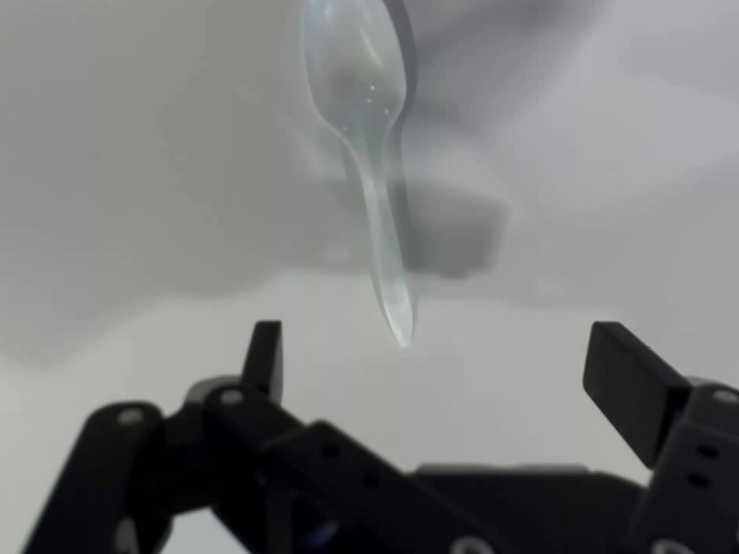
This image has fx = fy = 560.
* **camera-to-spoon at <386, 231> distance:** 22.6 centimetres
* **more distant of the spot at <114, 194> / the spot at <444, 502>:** The spot at <114, 194>
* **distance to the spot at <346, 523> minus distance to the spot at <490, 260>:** -15.4 centimetres
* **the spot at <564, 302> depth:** 24.6 centimetres
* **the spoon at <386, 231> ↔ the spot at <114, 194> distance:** 10.8 centimetres
